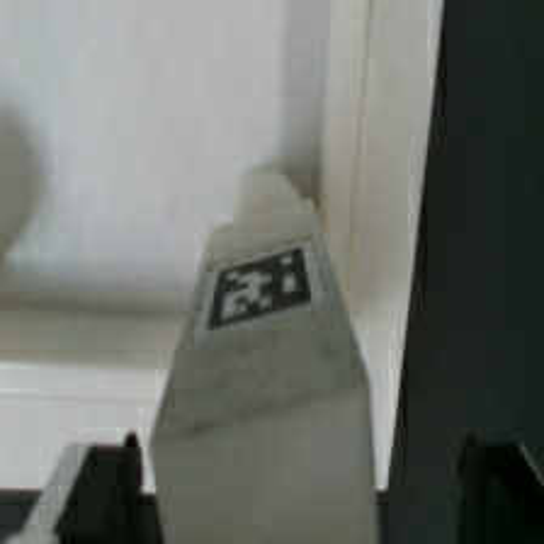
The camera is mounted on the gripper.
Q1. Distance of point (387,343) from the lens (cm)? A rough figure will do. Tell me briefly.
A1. Its depth is about 13 centimeters.

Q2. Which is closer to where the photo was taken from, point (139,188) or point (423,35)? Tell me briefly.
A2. Point (423,35) is in front.

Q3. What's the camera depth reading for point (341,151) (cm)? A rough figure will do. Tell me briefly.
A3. Somewhere near 12 centimeters.

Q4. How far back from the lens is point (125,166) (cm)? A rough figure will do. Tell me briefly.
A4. Roughly 14 centimeters from the viewpoint.

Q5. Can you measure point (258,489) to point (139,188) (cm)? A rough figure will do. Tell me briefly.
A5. I'd say 10 centimeters.

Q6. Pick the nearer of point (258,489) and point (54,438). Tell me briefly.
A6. Point (258,489) is the nearer one.

